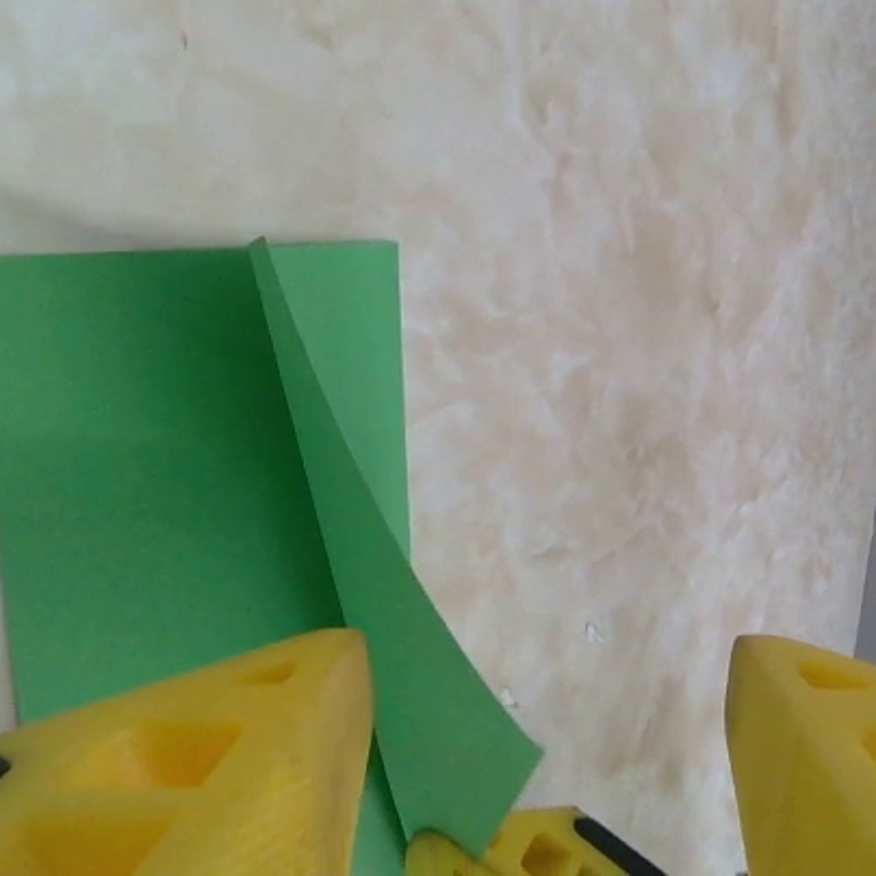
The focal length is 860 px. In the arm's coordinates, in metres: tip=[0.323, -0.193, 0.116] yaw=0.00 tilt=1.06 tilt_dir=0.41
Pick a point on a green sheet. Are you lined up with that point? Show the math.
Green sheet: at (159, 527)
Spot straight below the gripper: (49, 525)
Gap right in the picture ≈ 0.021 m
Gap up in the picture ≈ -0.006 m
Picture right, in the arm's axes = (cos(yaw), sin(yaw)) = (cos(0.00), sin(0.00)) = (1.000, 0.000)
Picture up, in the arm's axes = (-sin(yaw), cos(yaw)) = (0.000, 1.000)
Move = gap right · picture right + gap up · picture up = 0.021 · (1.000, 0.000) + (-0.006) · (0.000, 1.000) = (0.021, -0.006) m
New position = tip + move = (0.323, -0.193) + (0.021, -0.006) = (0.344, -0.199) m
Distance to move = √(0.021² + (-0.006)²) = 0.022 m
Lined up (within 0.02 m)? 0.022 ≥ 0.02, so no
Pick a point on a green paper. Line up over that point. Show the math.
Green paper: at (443, 733)
Spot straight below the gripper: (49, 525)
Gap right in the picture ≈ 0.048 m
Gap up in the picture ≈ -0.046 m
Picture right, in the arm's axes = (cos(yaw), sin(yaw)) = (cos(0.00), sin(0.00)) = (1.000, 0.000)
Picture up, in the arm's axes = (-sin(yaw), cos(yaw)) = (0.000, 1.000)
Move = gap right · picture right + gap up · picture up = 0.048 · (1.000, 0.000) + (-0.046) · (0.000, 1.000) = (0.048, -0.046) m
New position = tip + move = (0.323, -0.193) + (0.048, -0.046) = (0.371, -0.239) m
Distance to move = √(0.048² + (-0.046)²) = 0.066 m
Lined up already (within 0.02 m)? 0.066 ≥ 0.02, so no
